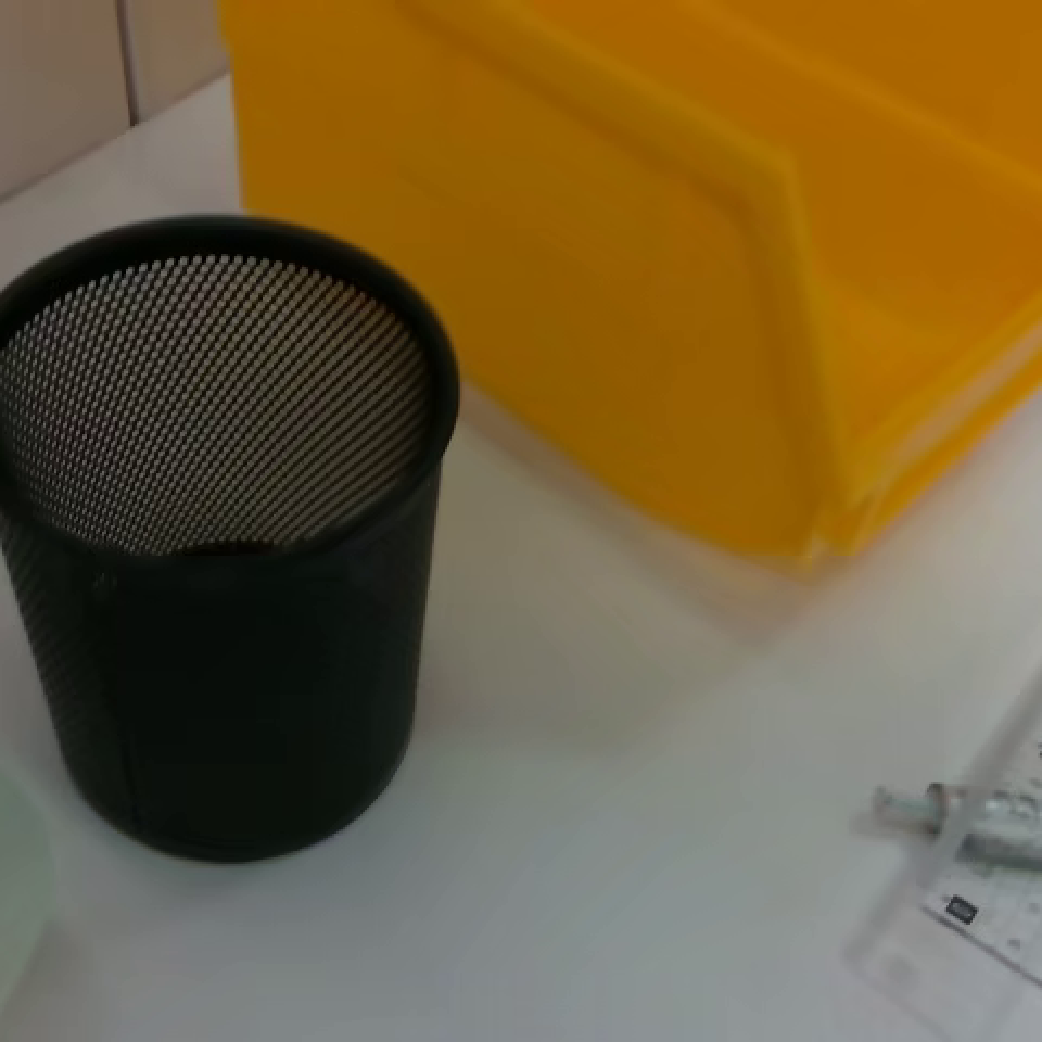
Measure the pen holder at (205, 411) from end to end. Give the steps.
Actual span ≈ 12.5 cm
Edge pixels: (145, 224), (348, 820)
Span in the image = √((348 − 145)² + (820 − 224)²) = 630 px
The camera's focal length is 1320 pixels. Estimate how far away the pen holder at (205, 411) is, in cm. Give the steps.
Distance = focal length × actual span ÷ span in the image = 1320 × 12.5 ÷ 630 = 26.2 cm
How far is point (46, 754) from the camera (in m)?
0.29
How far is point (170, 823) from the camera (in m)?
0.26
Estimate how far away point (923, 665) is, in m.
0.31
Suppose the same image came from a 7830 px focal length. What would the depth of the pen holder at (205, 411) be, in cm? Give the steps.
Distance = focal length × actual span ÷ span in the image = 7830 × 12.5 ÷ 630 = 155.4 cm
